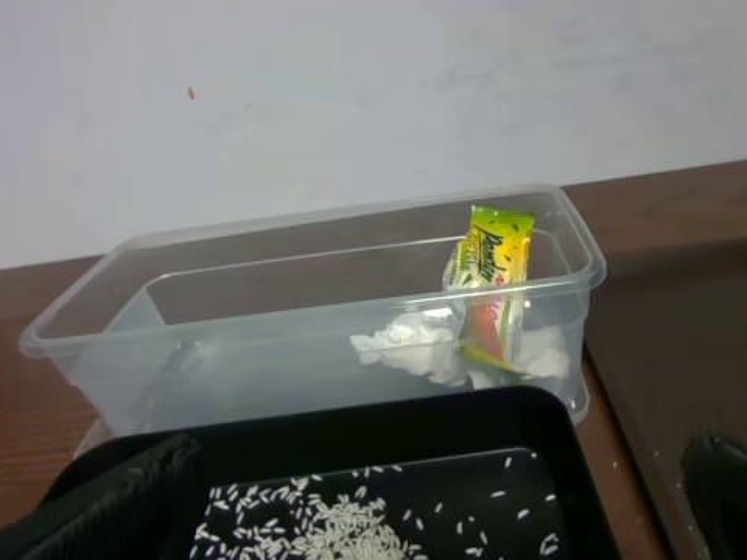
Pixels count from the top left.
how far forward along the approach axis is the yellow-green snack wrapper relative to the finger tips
24.2cm
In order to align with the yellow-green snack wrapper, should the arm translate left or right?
right
